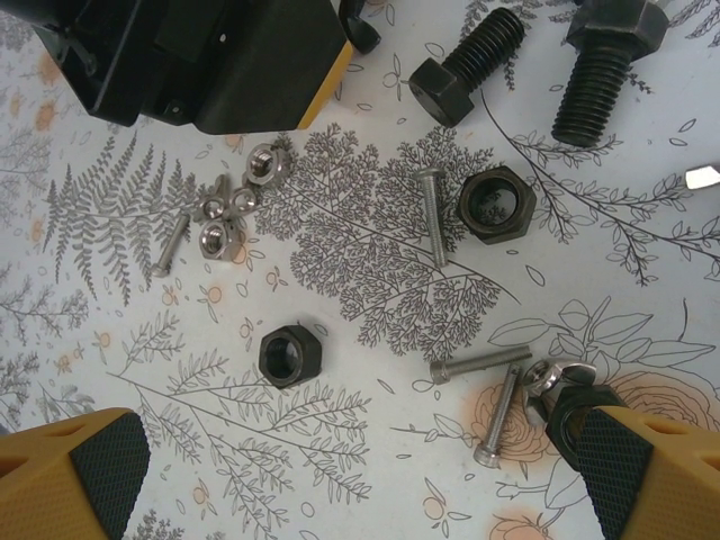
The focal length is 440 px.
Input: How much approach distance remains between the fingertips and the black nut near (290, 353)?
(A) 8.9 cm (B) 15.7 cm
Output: (A)
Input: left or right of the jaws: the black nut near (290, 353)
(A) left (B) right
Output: (A)
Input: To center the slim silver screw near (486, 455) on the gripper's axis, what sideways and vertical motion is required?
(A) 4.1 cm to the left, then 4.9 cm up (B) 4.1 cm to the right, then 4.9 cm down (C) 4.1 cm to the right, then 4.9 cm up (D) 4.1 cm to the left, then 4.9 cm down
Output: (B)
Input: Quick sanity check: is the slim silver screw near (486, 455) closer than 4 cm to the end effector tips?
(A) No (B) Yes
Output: (A)
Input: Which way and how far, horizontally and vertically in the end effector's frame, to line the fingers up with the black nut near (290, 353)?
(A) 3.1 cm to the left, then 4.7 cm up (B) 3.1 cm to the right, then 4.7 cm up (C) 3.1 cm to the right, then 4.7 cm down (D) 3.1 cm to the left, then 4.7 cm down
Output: (D)
